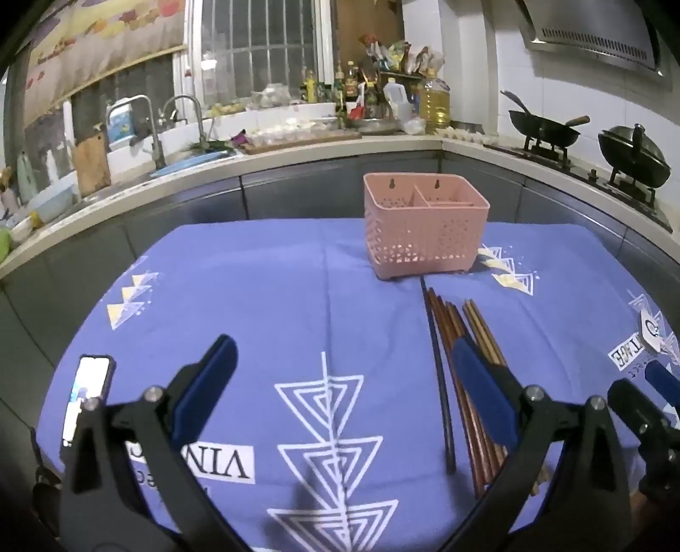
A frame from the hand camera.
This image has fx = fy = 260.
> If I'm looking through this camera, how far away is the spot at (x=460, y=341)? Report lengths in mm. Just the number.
103
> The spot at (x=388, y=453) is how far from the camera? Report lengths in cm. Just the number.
17.3
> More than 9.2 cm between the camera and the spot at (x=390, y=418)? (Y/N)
Y.
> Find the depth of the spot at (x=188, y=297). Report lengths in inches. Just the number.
12.8
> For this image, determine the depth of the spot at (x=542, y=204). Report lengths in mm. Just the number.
616
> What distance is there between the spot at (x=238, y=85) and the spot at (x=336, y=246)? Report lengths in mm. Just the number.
1240
